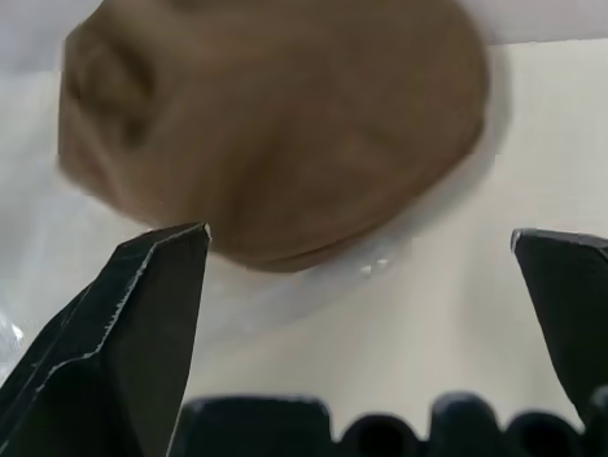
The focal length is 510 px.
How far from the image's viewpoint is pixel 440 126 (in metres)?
0.211

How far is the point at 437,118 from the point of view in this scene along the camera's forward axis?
212mm

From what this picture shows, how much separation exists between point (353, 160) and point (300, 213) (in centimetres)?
3.0

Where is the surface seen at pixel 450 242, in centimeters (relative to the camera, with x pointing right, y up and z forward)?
(6.0, -0.5, 20.7)

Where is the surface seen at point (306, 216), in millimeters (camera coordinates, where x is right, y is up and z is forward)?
(1, 5, 205)

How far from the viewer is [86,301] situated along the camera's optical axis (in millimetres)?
67

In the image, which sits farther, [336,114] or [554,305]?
[336,114]

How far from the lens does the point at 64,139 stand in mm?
245

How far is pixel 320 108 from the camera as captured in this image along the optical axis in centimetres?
21.0

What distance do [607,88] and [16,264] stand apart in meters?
0.319

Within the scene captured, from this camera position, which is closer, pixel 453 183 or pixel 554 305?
pixel 554 305

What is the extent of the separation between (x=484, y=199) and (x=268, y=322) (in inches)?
4.09

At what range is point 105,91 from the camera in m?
0.233

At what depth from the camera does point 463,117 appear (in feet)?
0.700

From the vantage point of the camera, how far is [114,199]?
228 mm

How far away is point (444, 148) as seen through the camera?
0.209 meters

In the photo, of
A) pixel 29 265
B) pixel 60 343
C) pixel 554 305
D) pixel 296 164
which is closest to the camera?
pixel 60 343

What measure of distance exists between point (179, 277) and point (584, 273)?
0.064 meters

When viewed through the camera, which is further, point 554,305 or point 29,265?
point 29,265

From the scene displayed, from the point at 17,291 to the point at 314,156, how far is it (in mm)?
191

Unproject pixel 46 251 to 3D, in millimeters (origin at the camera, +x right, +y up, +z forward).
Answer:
(-146, -13, 294)

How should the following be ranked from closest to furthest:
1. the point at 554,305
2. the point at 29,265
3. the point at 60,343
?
the point at 60,343 < the point at 554,305 < the point at 29,265

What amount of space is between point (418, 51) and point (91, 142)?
0.490ft
